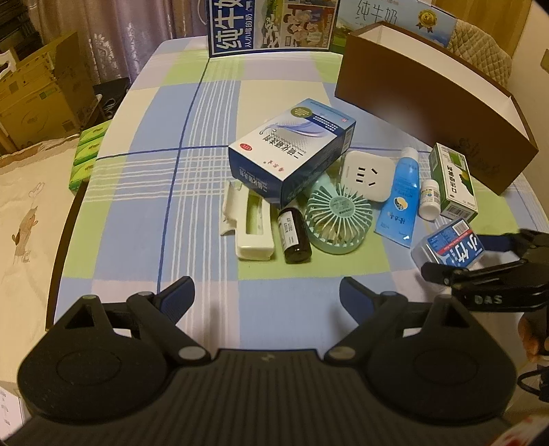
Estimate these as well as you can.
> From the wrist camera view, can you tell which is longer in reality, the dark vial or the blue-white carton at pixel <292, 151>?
The blue-white carton.
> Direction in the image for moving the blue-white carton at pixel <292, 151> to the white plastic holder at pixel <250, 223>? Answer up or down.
Down.
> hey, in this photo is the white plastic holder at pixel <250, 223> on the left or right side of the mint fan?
Left.
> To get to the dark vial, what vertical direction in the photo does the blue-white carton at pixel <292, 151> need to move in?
Down.
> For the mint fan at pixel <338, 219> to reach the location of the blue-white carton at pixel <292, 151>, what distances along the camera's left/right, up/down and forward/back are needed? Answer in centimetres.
Left 4.0 cm / up 5.7 cm / back 0.8 cm.
